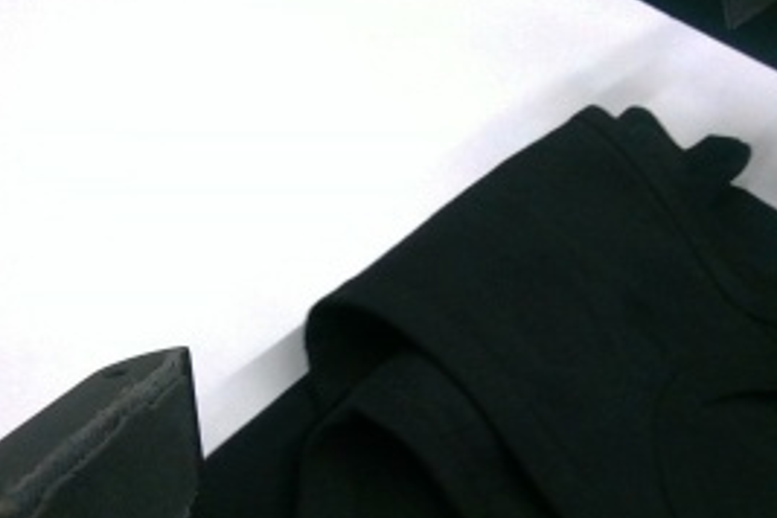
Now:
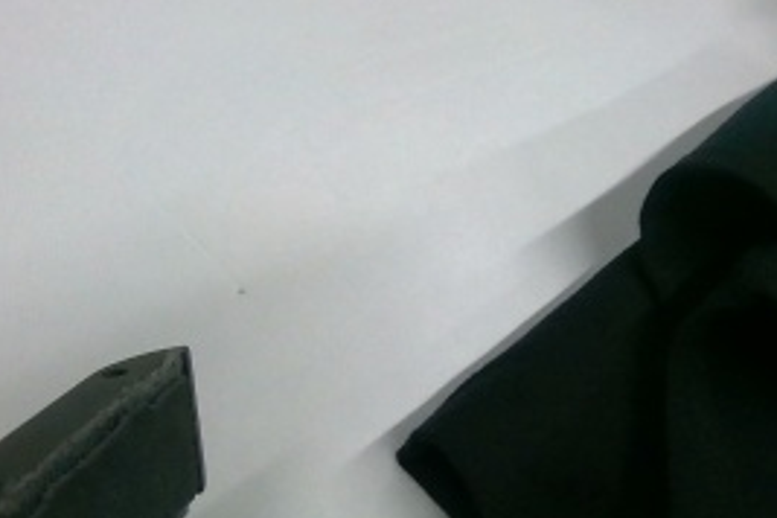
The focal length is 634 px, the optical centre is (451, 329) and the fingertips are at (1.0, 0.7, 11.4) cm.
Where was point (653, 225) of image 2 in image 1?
[317, 348]
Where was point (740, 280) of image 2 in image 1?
[351, 397]
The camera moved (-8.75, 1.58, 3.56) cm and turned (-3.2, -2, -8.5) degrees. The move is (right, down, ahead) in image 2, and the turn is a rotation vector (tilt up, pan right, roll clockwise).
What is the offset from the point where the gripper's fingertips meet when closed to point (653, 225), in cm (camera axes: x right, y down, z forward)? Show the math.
Same point in image 1: (317, 348)
Lens distortion: small
Corrected for the turn = (317, 348) rotated by (3.2, 2, 8.5) degrees = (341, 294)
Disparity in x = 341 - 653 = -312 px
Pixels from centre = 341 - 451 = -110 px
Depth = (focal length · move right - pixels from centre · move ahead) / disparity = (634 · (-8.75) - (-110) · 3.56) / (-312) = (-5547.5 - (-391.6)) / (-312) = -5155.9 / (-312) = 16.5 cm
Right of the camera = (x - centre x) · depth / focal length = (653 - 451) · 16.5 / 634 = 5.3 cm
Down from the camera = (y - centre y) · depth / focal length = (225 - 329) · 16.5 / 634 = -2.7 cm
Offset = (right, down, depth) - fingertips = (5.3, -2.7, 16.5) - (1.0, 0.7, 11.4) = (4.3, -3.4, 5.1) cm
If I closed now, would that point be between the fingertips? no
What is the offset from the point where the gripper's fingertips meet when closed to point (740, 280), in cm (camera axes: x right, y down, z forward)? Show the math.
Same point in image 1: (351, 397)
Lens distortion: small
Corrected for the turn = (351, 397) rotated by (3.2, 2, 8.5) degrees = (368, 347)
Disparity in x = 368 - 740 = -372 px
Pixels from centre = 368 - 451 = -83 px
Depth = (focal length · move right - pixels from centre · move ahead) / disparity = (634 · (-8.75) - (-83) · 3.56) / (-372) = (-5547.5 - (-295.48)) / (-372) = -5252.02 / (-372) = 14.1 cm
Right of the camera = (x - centre x) · depth / focal length = (740 - 451) · 14.1 / 634 = 6.4 cm
Down from the camera = (y - centre y) · depth / focal length = (280 - 329) · 14.1 / 634 = -1.1 cm
Offset = (right, down, depth) - fingertips = (6.4, -1.1, 14.1) - (1.0, 0.7, 11.4) = (5.4, -1.8, 2.7) cm
If I closed now, would that point be between the fingertips? no
